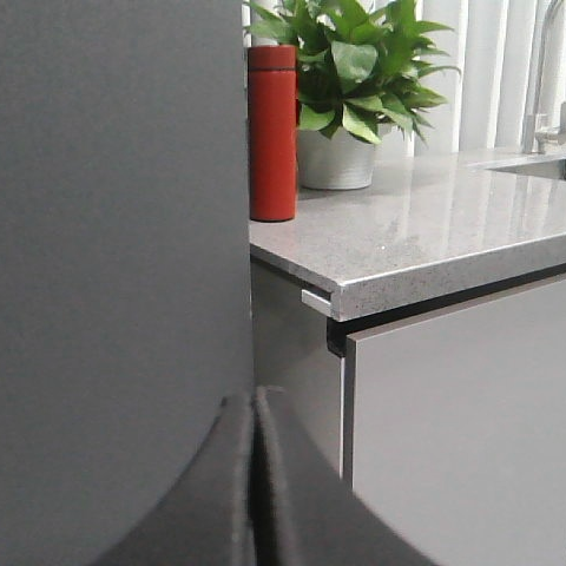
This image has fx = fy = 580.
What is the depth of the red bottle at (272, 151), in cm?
84.2
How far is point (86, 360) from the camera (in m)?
0.461
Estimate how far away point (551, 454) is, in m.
0.947
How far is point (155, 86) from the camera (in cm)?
46.0
